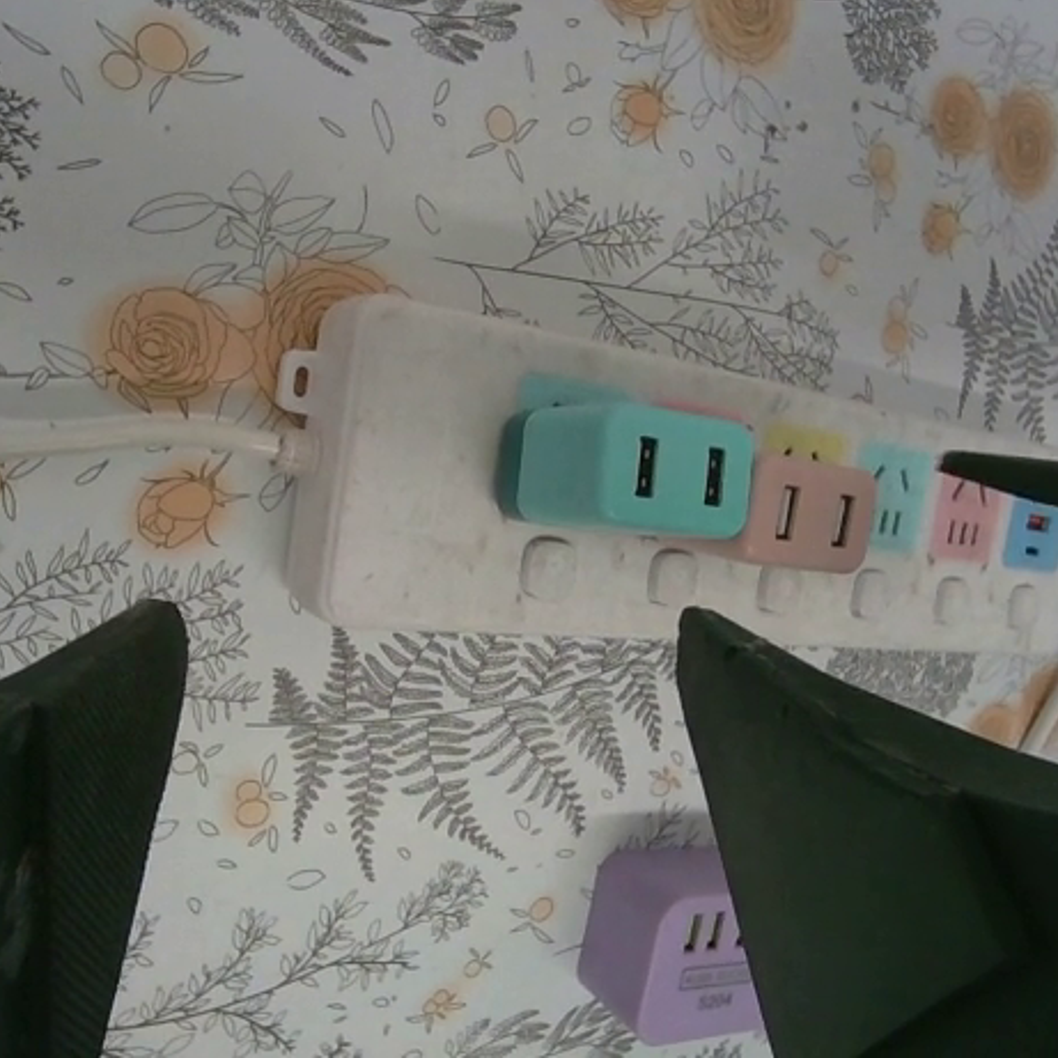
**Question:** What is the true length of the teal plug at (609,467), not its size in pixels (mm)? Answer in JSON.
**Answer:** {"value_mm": 59}

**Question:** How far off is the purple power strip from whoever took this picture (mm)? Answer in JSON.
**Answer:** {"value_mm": 269}

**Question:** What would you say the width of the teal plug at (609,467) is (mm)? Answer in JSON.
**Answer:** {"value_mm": 26}

